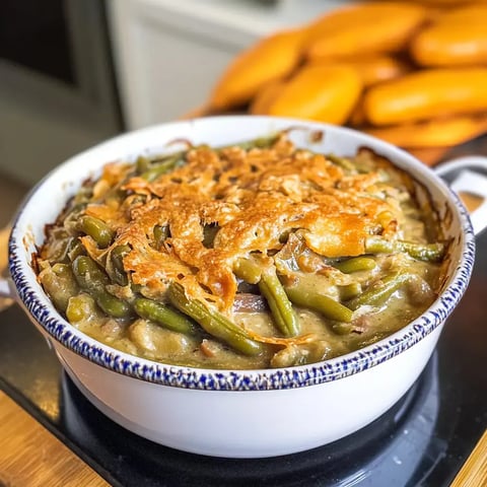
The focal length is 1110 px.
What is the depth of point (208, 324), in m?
0.528
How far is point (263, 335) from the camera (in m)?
0.535
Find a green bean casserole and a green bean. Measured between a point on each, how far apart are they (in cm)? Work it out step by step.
Green bean casserole: at (245, 254), depth ≈ 54.9 cm
Green bean: at (213, 322), depth ≈ 52.7 cm
Gap in the image plane ≈ 3.6 cm
Depth gap = 54.9 - 52.7 = 2.2 cm
Straight-line distance = √(gap in the image plane² + depth gap²) = √(3.6² + 2.2²) = 4.2 cm
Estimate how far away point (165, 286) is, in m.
0.537
